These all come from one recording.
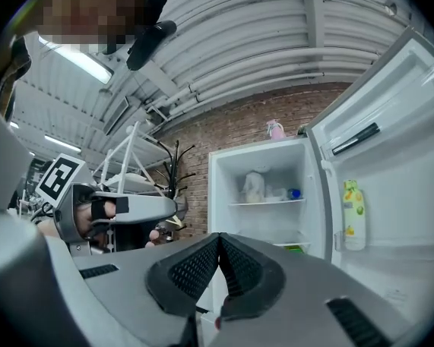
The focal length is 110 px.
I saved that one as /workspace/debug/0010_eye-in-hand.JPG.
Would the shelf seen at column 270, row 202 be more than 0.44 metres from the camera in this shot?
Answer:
yes
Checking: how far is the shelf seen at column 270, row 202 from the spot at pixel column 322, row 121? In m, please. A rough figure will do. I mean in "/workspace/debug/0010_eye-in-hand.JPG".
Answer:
0.47
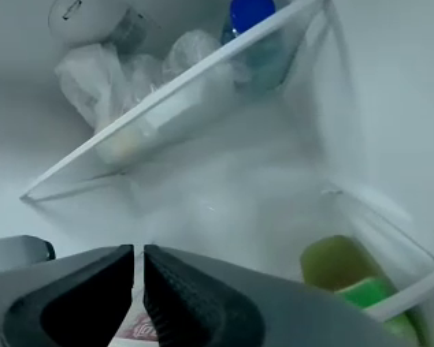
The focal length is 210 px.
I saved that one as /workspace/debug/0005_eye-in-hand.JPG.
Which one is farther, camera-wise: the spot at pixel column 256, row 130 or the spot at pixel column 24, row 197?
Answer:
spot at pixel column 256, row 130
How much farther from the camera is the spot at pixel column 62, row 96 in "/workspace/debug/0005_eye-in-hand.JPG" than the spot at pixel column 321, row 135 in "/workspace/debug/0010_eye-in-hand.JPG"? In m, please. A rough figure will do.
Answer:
0.04
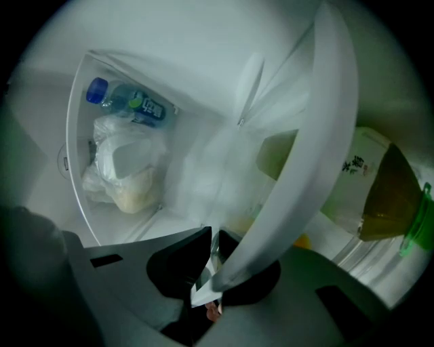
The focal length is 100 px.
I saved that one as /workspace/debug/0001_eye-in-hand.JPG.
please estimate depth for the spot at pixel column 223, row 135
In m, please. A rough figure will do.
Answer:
0.30
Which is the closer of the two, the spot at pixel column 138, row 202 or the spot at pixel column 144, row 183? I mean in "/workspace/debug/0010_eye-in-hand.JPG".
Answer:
spot at pixel column 138, row 202
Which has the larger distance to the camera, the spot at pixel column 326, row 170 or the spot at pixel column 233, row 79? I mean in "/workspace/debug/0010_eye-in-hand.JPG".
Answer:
spot at pixel column 233, row 79
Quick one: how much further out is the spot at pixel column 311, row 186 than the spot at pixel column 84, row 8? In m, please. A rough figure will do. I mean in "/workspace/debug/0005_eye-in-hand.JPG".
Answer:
0.22
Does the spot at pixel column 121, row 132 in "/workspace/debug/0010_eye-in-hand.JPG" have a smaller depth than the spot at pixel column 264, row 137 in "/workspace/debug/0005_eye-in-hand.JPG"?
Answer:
no
